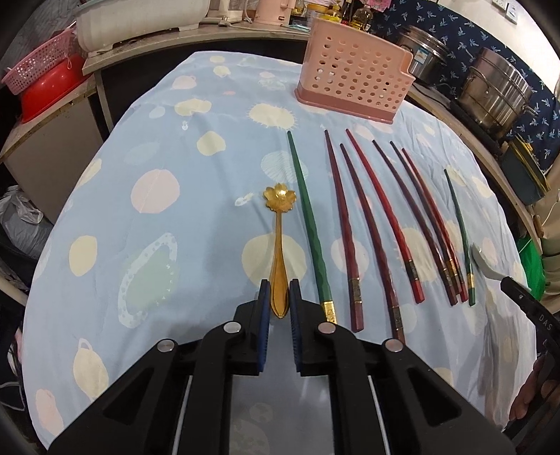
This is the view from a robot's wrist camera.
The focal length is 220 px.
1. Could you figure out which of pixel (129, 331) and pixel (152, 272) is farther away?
pixel (152, 272)
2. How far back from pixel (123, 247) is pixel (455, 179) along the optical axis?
15.8 cm
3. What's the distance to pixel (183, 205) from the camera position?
16.6 cm
